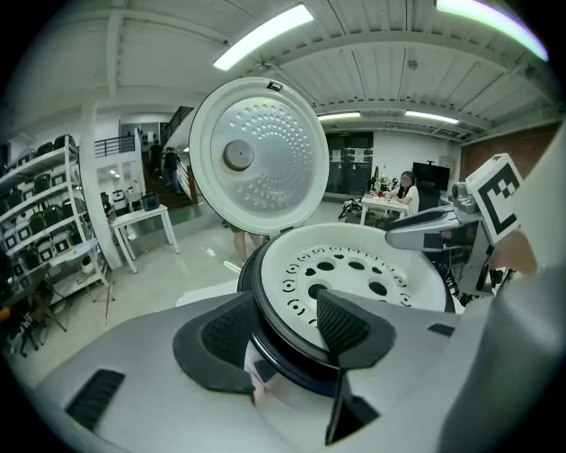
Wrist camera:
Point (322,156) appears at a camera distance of 0.271m.
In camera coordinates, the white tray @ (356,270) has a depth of 0.179m.
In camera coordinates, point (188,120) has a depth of 2.858m.
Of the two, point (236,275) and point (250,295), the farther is point (236,275).
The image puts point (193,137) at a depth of 0.125m.
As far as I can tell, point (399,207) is 1.334m from the camera.
